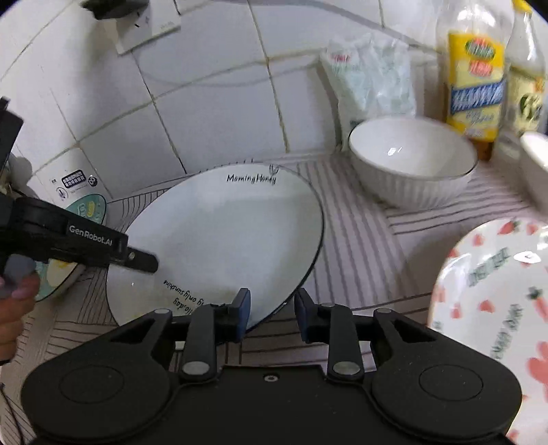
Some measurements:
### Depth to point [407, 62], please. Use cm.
21.9 cm

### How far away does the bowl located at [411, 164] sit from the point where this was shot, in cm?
24.1 cm

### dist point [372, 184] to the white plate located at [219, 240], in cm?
14.6 cm

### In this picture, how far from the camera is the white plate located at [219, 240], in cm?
21.7 cm

